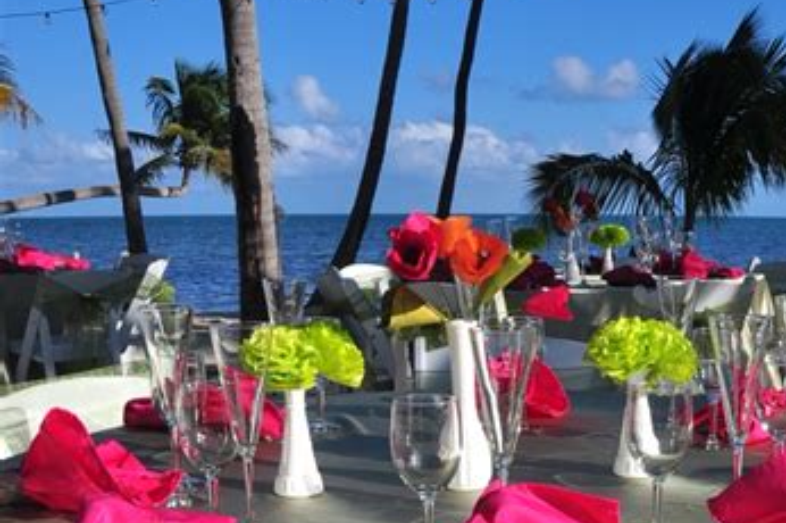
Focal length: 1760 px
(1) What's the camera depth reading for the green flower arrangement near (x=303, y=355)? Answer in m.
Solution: About 1.99 metres.
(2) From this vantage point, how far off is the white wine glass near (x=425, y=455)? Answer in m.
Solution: Depth: 1.74 metres.
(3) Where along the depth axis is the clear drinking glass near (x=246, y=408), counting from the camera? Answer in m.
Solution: 1.87 metres.
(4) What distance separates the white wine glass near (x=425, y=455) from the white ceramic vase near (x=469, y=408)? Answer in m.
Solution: 0.38 metres or so.
